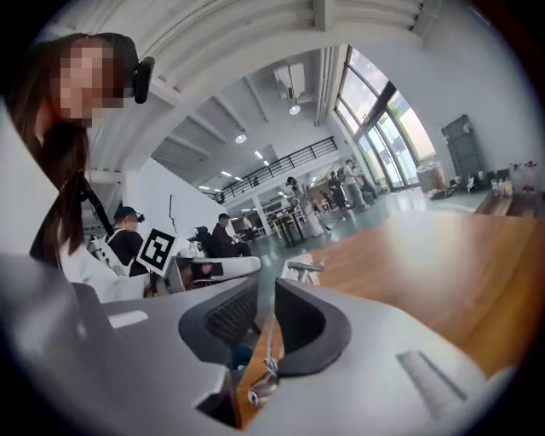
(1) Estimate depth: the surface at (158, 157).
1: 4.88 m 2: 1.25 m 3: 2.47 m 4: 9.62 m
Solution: 1
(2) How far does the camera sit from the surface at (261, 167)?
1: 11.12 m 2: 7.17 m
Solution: 2
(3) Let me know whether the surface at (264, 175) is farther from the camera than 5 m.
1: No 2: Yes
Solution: 2
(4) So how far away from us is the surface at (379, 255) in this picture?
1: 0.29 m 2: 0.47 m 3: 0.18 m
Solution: 2
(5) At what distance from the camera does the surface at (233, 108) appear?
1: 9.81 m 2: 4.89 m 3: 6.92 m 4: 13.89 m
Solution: 2
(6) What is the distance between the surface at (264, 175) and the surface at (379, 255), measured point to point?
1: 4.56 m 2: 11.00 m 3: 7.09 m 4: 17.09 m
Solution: 3
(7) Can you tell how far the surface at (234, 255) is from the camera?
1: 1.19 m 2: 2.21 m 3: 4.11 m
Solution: 2
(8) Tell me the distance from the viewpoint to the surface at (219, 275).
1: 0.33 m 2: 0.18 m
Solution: 2
